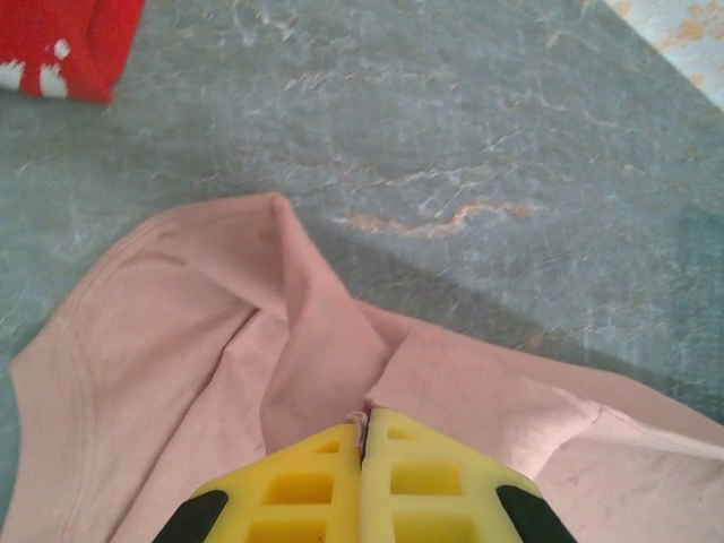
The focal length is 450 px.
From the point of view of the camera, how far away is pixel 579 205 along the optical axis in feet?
1.239

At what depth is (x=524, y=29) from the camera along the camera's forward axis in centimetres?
36.6

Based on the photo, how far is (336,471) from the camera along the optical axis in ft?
0.223

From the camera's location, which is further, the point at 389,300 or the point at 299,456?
the point at 389,300

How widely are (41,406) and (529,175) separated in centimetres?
34.5

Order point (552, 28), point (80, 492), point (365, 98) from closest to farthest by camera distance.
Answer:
point (80, 492)
point (365, 98)
point (552, 28)

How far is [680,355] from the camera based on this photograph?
0.430m

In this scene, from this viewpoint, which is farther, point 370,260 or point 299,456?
point 370,260

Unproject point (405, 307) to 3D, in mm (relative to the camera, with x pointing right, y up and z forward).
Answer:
(31, -22, 284)

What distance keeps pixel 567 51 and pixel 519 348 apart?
26.8cm

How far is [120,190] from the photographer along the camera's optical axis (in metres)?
0.214

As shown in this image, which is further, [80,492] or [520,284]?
[520,284]

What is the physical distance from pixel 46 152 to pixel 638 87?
0.503 m

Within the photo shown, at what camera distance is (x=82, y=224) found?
0.672 feet

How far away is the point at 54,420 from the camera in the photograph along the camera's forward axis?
0.633 feet

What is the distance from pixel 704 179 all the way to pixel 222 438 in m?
0.554

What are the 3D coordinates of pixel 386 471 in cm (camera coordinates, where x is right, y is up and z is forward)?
(0.4, -2.9, 6.4)

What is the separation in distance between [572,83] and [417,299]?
0.259m

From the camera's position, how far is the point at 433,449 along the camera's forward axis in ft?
0.230

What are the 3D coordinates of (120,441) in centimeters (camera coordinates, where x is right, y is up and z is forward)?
(-10.9, -7.8, 20.4)

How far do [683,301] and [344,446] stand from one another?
492mm

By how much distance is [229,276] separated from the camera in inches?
9.04

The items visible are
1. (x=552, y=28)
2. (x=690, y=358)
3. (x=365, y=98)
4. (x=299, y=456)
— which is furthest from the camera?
(x=690, y=358)
